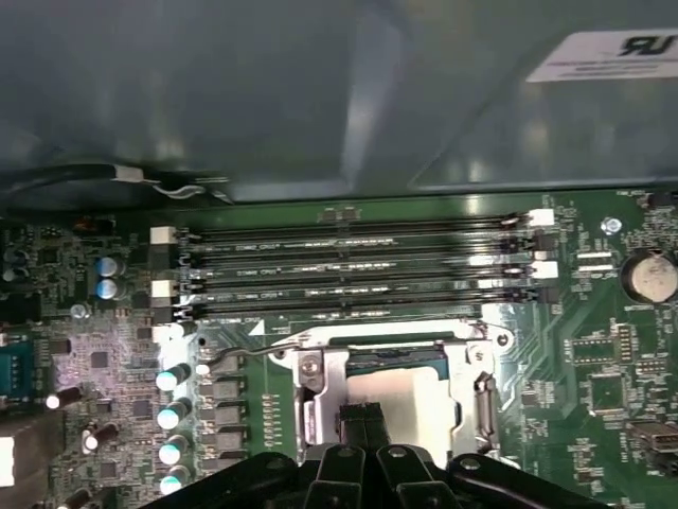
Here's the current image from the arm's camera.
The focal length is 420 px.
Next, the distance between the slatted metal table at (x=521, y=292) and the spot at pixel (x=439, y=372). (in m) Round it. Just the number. Can't see any slatted metal table.
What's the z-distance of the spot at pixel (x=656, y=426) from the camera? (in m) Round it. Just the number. 0.18
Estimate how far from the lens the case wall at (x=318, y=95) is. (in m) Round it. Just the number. 0.09
